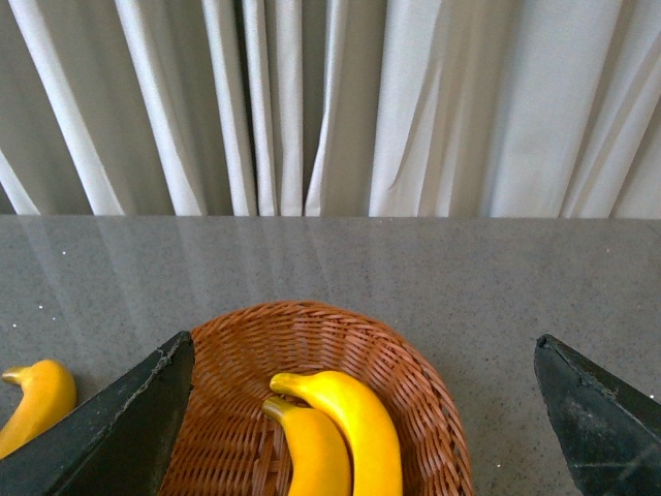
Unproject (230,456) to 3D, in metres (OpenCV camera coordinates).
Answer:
(-0.075, 0.154, 0.310)

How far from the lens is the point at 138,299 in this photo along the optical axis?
0.49 meters

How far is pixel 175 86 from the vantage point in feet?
1.83

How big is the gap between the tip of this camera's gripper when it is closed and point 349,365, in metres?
0.27

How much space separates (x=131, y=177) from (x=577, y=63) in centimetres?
64.7

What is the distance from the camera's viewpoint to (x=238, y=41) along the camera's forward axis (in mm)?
526

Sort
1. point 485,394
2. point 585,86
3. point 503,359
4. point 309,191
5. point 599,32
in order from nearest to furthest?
point 485,394 → point 503,359 → point 599,32 → point 585,86 → point 309,191

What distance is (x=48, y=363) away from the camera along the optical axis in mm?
372

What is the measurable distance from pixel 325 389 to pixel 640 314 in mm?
369

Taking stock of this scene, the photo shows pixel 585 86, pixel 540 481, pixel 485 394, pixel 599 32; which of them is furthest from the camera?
pixel 585 86

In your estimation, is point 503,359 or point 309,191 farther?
point 309,191

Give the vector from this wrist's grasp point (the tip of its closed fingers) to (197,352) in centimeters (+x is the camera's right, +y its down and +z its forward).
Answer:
(-11.7, 6.0, 23.8)

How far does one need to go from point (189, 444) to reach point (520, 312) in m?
0.36

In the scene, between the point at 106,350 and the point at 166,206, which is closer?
the point at 106,350

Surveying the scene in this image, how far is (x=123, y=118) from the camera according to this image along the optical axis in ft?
2.00

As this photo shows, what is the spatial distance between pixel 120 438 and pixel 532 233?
623mm

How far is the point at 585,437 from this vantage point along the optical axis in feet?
0.27

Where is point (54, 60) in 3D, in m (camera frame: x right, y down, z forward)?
(-0.355, -0.247, 0.524)

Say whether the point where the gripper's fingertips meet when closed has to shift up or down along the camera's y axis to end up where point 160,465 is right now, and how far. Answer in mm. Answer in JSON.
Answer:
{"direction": "down", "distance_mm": 21}

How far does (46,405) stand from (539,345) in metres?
0.37

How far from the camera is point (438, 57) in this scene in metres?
0.48

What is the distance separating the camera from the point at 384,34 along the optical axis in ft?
1.66

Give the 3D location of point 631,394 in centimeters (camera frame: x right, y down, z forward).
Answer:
(5.7, 2.7, 7.7)

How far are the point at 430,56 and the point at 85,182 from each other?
1.759 ft

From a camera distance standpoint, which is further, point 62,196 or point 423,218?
point 62,196

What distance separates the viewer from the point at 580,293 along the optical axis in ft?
1.57

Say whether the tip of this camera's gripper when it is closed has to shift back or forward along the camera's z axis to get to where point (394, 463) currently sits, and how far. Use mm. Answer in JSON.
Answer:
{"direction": "forward", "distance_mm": 162}
